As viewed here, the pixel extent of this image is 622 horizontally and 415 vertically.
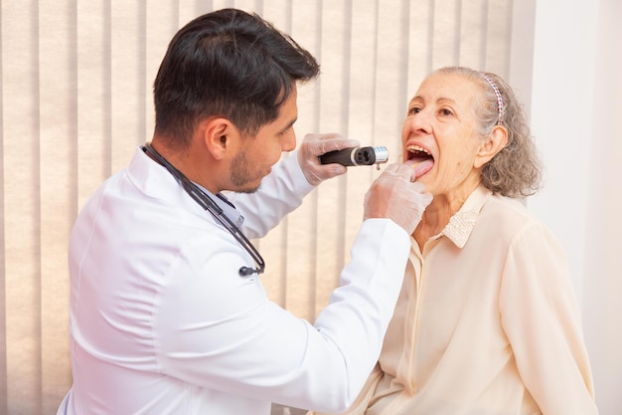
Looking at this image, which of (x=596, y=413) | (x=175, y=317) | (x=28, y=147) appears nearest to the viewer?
(x=175, y=317)

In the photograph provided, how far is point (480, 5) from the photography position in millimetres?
2727

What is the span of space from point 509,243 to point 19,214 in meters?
1.58

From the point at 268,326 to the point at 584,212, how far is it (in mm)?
1906

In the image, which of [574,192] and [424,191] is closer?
[424,191]

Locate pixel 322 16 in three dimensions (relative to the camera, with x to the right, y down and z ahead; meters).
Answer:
(0.04, -0.65, 2.57)

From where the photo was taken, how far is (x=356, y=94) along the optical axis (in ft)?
8.61

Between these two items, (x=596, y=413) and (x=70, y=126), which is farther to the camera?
(x=70, y=126)

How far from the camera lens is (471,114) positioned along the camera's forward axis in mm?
1698

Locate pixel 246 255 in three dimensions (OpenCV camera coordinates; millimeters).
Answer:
(-108, 81, 1280)

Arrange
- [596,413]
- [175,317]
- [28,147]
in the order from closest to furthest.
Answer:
1. [175,317]
2. [596,413]
3. [28,147]

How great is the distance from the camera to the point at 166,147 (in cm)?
126

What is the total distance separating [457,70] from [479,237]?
39 cm

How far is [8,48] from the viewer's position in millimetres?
2348

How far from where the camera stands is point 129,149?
2.45 metres

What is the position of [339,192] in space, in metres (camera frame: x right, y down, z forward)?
(0.10, -0.05, 2.65)

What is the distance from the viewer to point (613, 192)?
8.91 feet

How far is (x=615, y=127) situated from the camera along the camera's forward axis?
8.83ft

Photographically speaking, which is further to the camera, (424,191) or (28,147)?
(28,147)

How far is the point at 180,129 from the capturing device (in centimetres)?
124

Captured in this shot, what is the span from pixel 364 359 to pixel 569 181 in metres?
1.72

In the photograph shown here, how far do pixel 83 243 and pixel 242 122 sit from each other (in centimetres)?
33

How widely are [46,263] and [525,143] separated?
1529 mm
